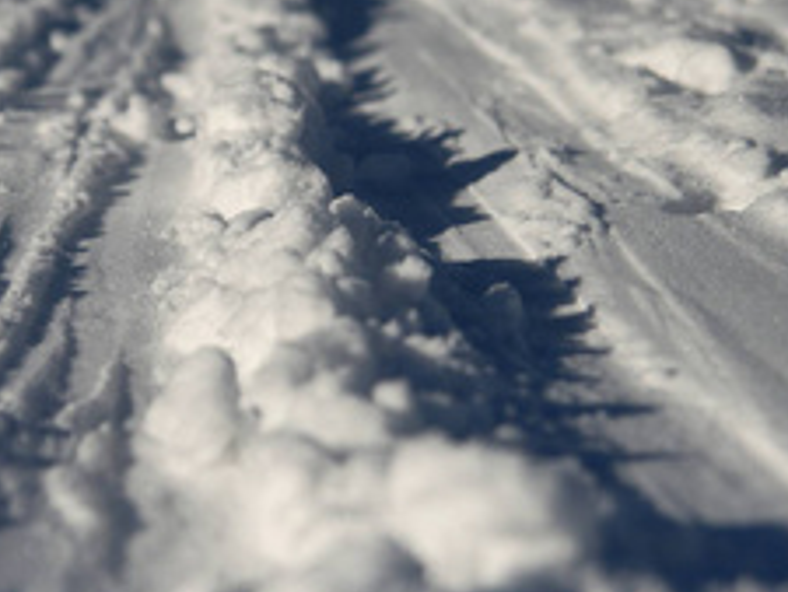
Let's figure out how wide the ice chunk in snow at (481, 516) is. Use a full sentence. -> The width of the ice chunk in snow at (481, 516) is 5.5 cm.
